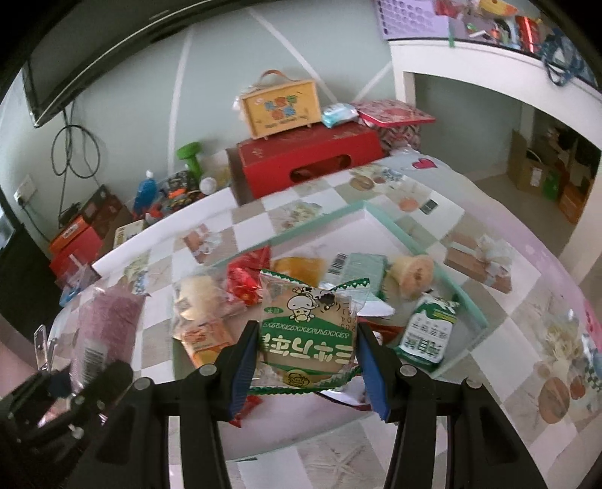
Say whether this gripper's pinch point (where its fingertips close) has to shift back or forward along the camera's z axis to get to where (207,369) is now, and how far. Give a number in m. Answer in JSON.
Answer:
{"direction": "back", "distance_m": 0.052}

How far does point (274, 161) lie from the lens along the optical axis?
0.464 m

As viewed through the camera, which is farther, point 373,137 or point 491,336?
point 373,137

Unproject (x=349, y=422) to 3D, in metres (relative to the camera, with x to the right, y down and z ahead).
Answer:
(0.038, 0.135, 0.163)

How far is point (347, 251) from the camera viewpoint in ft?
0.955

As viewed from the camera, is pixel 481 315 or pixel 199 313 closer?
pixel 481 315

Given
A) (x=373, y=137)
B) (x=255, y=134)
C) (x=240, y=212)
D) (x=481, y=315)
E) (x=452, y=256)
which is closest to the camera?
(x=481, y=315)

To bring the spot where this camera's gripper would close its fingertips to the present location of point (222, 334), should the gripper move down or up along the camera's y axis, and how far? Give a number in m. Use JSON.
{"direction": "down", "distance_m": 0.036}

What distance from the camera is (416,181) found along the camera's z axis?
33.0cm

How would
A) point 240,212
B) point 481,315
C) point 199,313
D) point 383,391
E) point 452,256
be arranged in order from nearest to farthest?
point 383,391, point 481,315, point 199,313, point 452,256, point 240,212

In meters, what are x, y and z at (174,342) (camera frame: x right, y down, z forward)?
(-0.149, 0.088, 0.224)

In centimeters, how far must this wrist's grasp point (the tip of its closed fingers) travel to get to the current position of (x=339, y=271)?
9.2

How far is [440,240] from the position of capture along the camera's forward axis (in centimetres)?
26.0

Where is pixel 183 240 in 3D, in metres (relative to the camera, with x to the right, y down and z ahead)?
(-0.224, -0.046, 0.384)

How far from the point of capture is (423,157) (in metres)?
0.417

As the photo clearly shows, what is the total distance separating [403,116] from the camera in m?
0.480

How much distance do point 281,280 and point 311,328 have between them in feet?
0.106

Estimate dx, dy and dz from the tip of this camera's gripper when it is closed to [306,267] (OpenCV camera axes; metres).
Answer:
(0.000, -0.034, 0.104)

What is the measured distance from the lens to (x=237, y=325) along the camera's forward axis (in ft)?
0.795

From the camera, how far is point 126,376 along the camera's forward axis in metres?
0.099

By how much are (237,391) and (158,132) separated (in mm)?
749

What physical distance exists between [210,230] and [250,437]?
0.329 metres

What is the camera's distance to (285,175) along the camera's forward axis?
48.0cm

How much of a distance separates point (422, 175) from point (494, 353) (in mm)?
328

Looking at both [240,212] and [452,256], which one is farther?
[240,212]

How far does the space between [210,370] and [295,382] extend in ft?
0.140

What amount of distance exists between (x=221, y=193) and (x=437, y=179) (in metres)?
0.411
